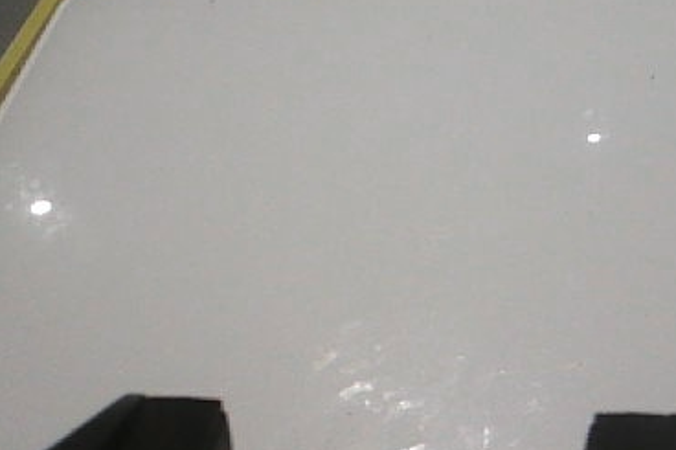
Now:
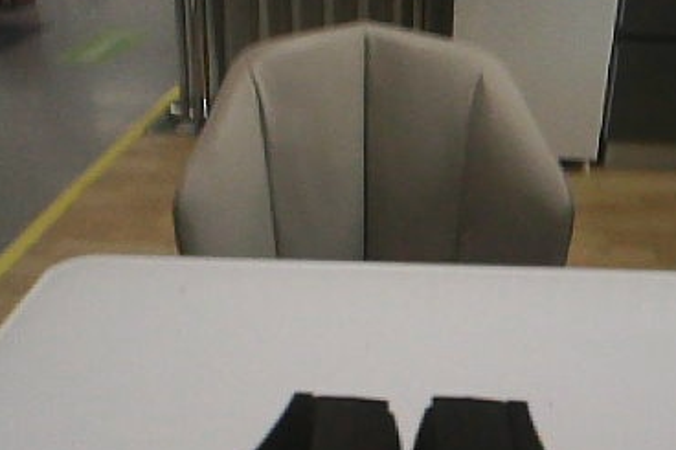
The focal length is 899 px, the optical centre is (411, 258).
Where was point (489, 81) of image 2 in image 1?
out of view
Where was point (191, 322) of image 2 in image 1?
[227, 37]
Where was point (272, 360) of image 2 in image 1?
[324, 70]
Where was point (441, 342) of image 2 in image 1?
[515, 24]
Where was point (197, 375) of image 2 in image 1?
[242, 97]
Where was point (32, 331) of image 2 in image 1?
[55, 69]
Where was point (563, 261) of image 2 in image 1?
out of view
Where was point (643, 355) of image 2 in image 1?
out of view
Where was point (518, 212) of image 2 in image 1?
out of view
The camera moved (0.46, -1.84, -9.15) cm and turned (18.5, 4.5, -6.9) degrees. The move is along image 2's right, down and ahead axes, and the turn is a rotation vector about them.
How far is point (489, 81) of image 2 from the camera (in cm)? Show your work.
Match in image 1: out of view, so can't triangulate
Depth ≈ 116.6 cm
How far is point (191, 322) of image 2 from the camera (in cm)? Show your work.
Match in image 1: (227, 37)
Lens distortion: small
Corrected for the turn = (227, 37) rotated by (-18.5, -4.5, 6.9) degrees = (169, 305)
Shift in x = 169 - 191 = -22 px
Pixels from centre = 169 - 411 = -242 px
Depth = (focal length × move right - pixels from centre × move ahead) / shift = (899 × 0.46 - (-242) × (-9.15)) / (-22) = (413.54 - 2214.3) / (-22) = -1800.76 / (-22) = 81.9 cm
